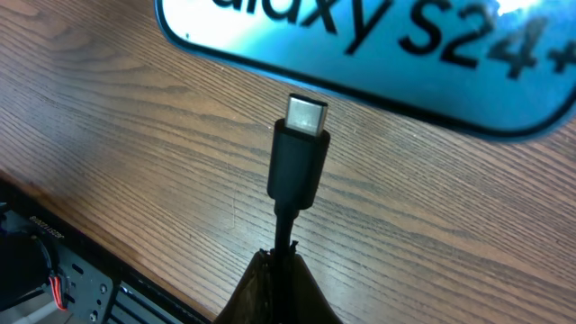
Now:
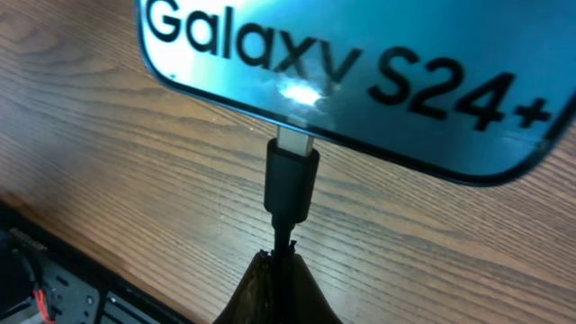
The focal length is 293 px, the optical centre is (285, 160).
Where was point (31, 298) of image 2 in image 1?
[46, 284]
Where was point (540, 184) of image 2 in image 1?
[543, 188]
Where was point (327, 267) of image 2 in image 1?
[336, 263]
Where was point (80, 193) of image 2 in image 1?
[99, 185]
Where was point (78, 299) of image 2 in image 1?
[92, 287]
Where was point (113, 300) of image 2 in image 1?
[125, 290]
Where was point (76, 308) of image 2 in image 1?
[89, 296]
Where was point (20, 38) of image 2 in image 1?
[54, 36]
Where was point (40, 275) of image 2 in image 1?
[56, 263]
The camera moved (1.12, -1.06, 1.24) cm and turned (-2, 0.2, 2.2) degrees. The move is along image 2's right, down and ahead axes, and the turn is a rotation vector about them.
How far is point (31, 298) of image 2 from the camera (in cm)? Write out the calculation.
Same point in image 1: (46, 284)
Lens distortion: small
Without the rotation = (46, 284) rotated by (2, -0.2, -2.2) degrees = (52, 281)
Disparity in x = 52 - 31 = 21 px
Pixels from centre = 52 - 285 = -233 px
Depth = (focal length · move right - pixels from centre · move ahead) / disparity = (293 · 1.12 - (-233) · 1.24) / 21 = (328.16 - (-288.92)) / 21 = 617.08 / 21 = 29.4 cm
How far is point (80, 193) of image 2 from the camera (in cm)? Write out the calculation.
Same point in image 1: (99, 185)
Lens distortion: small
Without the rotation = (99, 185) rotated by (2, -0.2, -2.2) degrees = (99, 182)
Disparity in x = 99 - 80 = 19 px
Pixels from centre = 99 - 285 = -186 px
Depth = (focal length · move right - pixels from centre · move ahead) / disparity = (293 · 1.12 - (-186) · 1.24) / 19 = (328.16 - (-230.64)) / 19 = 558.8 / 19 = 29.4 cm
